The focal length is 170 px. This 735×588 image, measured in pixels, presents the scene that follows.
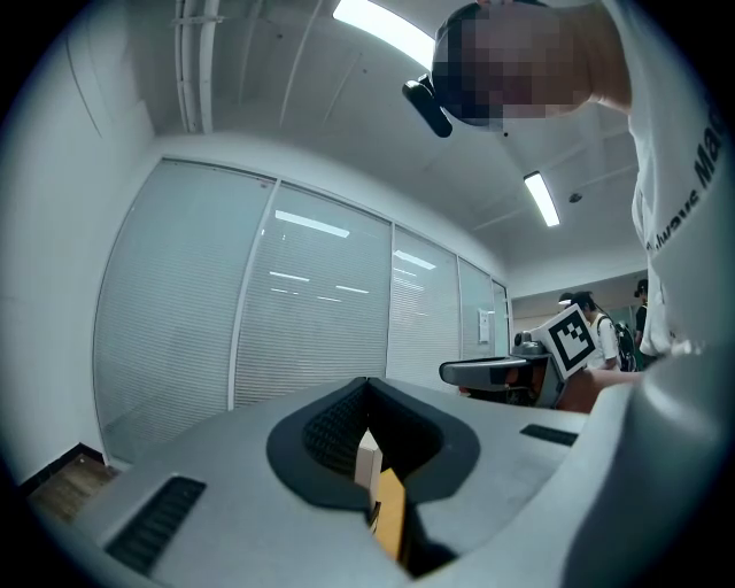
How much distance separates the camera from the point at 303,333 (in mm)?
1090

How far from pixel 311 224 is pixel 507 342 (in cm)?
391.9

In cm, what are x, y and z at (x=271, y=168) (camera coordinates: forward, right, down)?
(113.9, -79.2, -103.2)

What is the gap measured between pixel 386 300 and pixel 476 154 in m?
2.482

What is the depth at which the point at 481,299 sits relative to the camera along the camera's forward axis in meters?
2.439

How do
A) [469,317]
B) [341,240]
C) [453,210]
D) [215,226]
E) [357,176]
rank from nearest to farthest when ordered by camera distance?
[215,226] → [341,240] → [357,176] → [469,317] → [453,210]

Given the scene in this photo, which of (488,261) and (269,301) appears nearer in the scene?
(269,301)

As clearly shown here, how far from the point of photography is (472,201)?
110.19 inches

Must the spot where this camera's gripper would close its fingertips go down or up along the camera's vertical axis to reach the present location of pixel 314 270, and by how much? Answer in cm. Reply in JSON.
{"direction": "up", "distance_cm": 21.5}

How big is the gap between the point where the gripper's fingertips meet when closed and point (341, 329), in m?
1.156

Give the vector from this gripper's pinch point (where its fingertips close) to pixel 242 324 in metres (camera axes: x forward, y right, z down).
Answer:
(0.797, -0.761, 0.137)

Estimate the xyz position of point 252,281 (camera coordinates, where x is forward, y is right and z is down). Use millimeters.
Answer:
(975, -729, -70)

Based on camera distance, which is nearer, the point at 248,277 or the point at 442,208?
the point at 248,277

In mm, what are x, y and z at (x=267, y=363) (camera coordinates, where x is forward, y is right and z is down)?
(936, -619, 435)

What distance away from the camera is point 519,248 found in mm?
3127

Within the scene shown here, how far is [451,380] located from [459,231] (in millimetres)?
2800

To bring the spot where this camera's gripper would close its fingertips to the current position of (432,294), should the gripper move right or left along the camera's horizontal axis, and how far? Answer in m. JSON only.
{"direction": "right", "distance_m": 0.692}

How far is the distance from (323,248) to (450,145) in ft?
7.506

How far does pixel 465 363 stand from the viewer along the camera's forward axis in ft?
0.640

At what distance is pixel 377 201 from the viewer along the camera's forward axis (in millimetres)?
1640

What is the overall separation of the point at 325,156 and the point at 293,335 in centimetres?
166.4

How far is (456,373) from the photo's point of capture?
19.4cm

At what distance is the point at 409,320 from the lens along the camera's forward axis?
5.153 ft

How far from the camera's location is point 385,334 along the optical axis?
4.627ft

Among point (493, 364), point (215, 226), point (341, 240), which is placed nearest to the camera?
point (493, 364)

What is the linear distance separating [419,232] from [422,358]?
135.6cm

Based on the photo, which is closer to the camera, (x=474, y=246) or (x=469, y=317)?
(x=469, y=317)
